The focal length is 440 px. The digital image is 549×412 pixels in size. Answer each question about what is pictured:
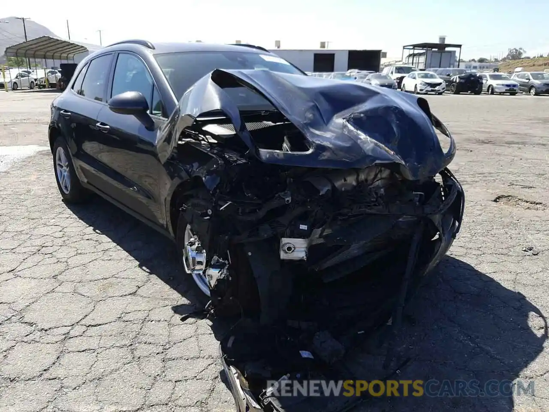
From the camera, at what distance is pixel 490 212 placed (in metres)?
5.03

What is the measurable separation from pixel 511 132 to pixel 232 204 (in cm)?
1086

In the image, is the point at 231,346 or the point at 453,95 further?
the point at 453,95

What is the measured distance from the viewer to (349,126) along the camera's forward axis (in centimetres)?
239

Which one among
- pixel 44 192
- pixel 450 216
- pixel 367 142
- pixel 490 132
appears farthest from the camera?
pixel 490 132

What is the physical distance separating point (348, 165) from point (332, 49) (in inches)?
1744

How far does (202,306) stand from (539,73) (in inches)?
1282

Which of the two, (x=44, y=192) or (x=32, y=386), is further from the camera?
(x=44, y=192)

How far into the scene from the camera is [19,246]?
4.22 m

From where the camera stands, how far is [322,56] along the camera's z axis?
147 ft

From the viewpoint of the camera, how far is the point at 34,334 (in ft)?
9.50

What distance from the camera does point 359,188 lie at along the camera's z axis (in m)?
2.48

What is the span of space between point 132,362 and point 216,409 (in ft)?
2.19

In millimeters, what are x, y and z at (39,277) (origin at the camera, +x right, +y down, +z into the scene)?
(-1954, 598, 3627)

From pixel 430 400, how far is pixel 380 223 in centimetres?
98

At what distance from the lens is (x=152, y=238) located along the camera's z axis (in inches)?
171

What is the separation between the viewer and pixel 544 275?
3600 mm

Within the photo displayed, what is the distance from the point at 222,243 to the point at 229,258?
155mm

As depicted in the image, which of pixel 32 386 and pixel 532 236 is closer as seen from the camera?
pixel 32 386

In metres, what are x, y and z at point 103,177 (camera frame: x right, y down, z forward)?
(-1.66, -0.27, 4.22)

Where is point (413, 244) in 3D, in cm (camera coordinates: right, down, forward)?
(81, 22, 253)

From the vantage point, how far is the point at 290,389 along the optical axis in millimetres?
2188

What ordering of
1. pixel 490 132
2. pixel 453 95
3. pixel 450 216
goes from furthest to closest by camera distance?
pixel 453 95, pixel 490 132, pixel 450 216
